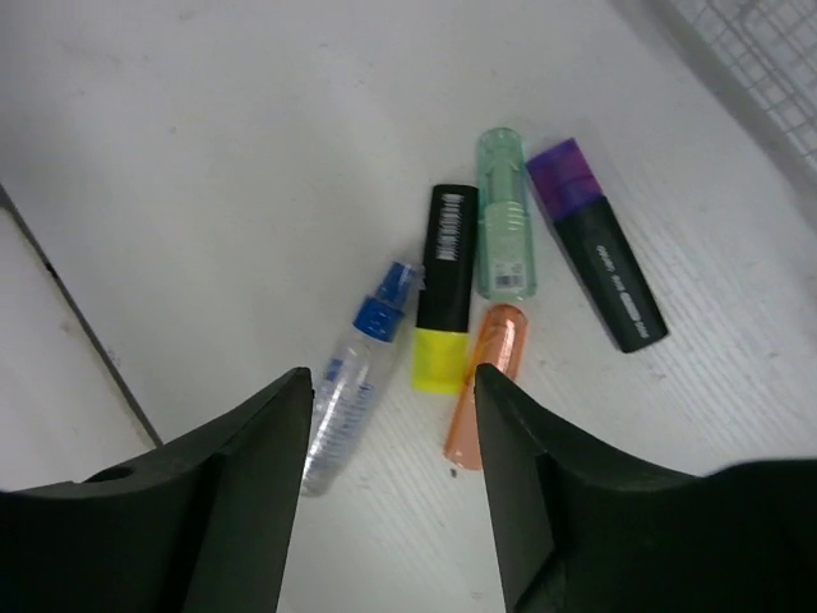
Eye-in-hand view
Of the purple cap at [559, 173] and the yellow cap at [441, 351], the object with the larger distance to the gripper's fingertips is the purple cap.
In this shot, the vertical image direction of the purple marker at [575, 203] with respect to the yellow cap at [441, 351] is up.
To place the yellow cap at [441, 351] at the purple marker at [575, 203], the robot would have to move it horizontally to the right in the image.
